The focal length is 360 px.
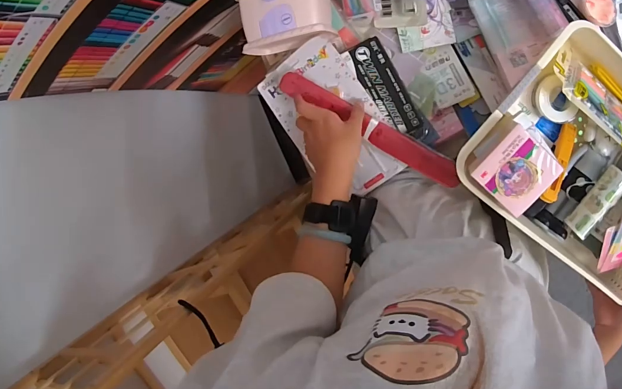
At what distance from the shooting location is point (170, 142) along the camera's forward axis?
0.817m

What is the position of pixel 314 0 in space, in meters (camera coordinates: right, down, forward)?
(-0.002, -0.254, 0.432)

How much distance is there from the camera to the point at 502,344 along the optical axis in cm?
20.4

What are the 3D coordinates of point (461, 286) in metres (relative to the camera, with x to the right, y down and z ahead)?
(0.112, 0.074, 0.256)

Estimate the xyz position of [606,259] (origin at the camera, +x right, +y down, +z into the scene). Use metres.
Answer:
(0.400, 0.110, 0.376)

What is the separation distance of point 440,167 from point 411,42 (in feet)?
0.611

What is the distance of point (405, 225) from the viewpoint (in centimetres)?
44.3

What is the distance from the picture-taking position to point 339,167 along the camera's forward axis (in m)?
0.428

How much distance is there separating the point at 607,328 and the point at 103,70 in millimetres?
907

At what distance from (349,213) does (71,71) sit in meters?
0.504

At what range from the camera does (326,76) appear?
0.510 m

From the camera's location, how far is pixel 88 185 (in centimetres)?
58.4

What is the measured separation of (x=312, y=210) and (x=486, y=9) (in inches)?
13.98

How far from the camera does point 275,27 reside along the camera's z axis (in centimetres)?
45.3

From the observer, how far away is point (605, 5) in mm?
334

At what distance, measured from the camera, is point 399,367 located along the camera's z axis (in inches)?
7.79
